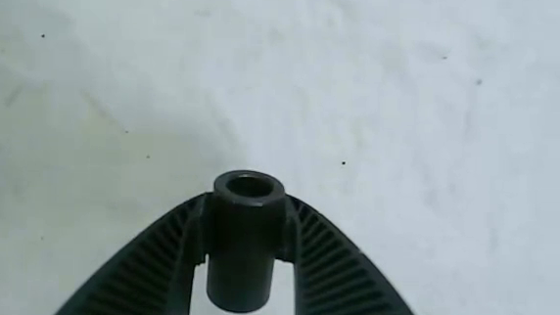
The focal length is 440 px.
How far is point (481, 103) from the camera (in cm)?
15.8
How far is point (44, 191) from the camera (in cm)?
15.7
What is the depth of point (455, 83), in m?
0.156
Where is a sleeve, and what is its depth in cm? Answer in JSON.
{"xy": [244, 257], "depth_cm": 12.4}
